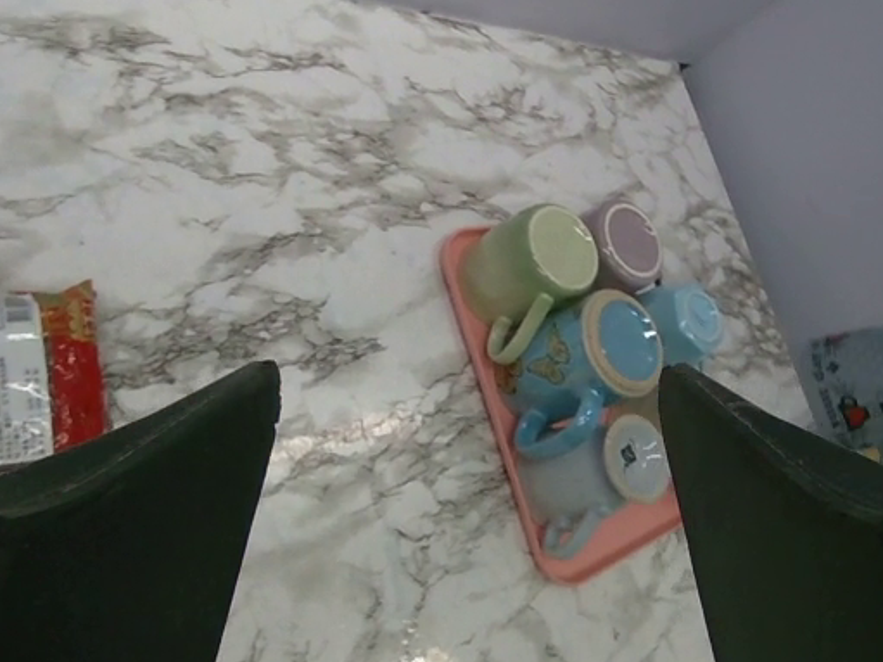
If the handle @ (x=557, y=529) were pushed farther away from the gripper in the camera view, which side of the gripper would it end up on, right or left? Right.
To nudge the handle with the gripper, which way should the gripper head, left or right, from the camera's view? Right.
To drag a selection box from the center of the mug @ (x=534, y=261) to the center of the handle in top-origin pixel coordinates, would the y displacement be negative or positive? Positive.
